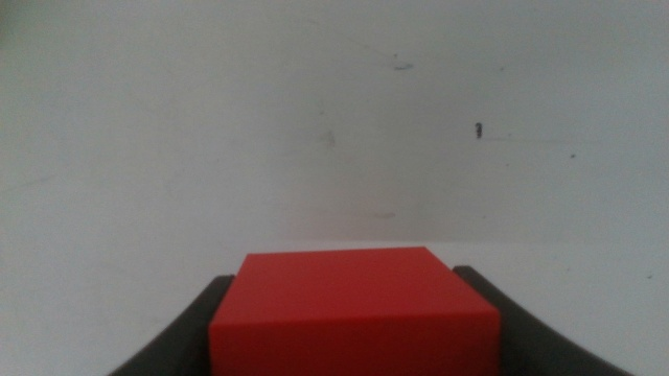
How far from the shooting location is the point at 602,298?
17.8 cm

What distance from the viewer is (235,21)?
0.16 metres

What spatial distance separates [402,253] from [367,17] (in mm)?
82

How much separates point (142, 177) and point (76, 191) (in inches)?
0.92

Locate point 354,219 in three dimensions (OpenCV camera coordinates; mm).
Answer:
(8, 12, 173)

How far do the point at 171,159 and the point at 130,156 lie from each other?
1.4 cm

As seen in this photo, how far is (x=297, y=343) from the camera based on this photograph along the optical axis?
3.58 inches

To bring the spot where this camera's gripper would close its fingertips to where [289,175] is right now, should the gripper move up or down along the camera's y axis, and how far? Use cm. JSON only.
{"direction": "up", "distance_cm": 3.5}

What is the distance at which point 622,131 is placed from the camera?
0.17 m

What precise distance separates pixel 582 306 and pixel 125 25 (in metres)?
0.19

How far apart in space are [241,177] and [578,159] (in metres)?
0.12

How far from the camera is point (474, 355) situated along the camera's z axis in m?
0.09

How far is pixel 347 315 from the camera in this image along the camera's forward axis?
0.09 m

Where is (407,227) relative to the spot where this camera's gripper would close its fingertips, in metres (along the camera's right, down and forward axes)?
(0.023, -0.017, 0.054)

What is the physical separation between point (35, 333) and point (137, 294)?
0.132ft

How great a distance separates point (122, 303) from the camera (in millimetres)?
173

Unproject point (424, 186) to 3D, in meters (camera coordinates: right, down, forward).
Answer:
(0.033, -0.001, 0.172)

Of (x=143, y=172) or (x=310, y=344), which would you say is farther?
(x=143, y=172)

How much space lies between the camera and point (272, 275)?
122 millimetres

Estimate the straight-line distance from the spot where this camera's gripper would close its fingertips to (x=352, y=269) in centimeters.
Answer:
1.3

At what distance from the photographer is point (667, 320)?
18.0 cm

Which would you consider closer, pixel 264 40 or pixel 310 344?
pixel 310 344

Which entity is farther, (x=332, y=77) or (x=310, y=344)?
(x=332, y=77)

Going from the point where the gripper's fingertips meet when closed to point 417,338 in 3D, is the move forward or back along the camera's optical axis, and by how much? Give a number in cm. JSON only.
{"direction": "back", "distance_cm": 2.6}

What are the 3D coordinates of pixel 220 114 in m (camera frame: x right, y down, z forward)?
(-0.040, -0.026, 0.167)
